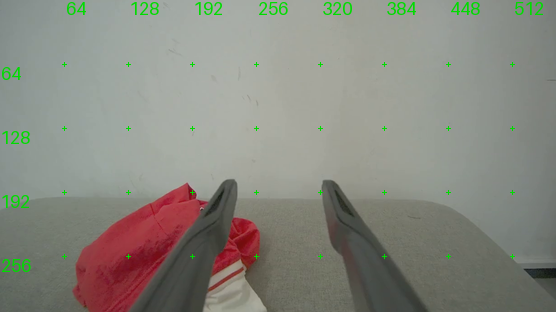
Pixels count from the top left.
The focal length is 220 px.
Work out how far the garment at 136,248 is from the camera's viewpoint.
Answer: Maybe 9.2 inches.
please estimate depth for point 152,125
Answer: 23.4 inches or so.
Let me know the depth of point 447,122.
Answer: 19.6 inches, roughly.
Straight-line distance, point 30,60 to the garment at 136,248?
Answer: I get 27.5 inches.
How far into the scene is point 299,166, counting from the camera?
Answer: Its depth is about 23.0 inches.
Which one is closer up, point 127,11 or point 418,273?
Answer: Point 418,273 is nearer.
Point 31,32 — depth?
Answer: About 21.0 inches.
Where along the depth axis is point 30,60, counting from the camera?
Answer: I'd say 22.2 inches.
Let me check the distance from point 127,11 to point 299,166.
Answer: Looks like 20.9 inches.
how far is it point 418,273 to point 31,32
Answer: Approximately 37.8 inches.
